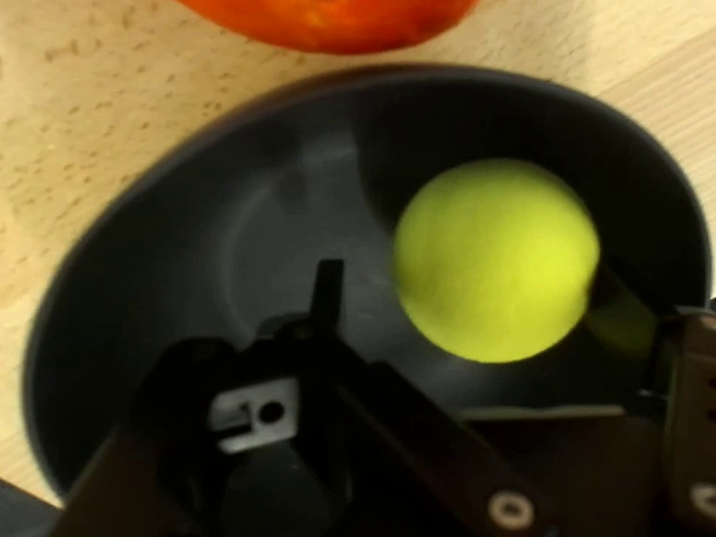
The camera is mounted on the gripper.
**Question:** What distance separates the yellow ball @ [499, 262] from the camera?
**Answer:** 0.141 m

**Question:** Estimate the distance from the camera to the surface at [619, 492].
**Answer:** 0.077 m

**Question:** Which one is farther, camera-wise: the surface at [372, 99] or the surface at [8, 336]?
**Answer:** The surface at [8, 336]

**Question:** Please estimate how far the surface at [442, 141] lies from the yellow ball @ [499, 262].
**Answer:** 0.049 m

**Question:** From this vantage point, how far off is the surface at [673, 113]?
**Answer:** 0.187 m

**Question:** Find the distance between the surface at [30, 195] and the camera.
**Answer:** 0.171 m

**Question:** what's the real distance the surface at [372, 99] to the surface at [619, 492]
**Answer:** 0.121 m

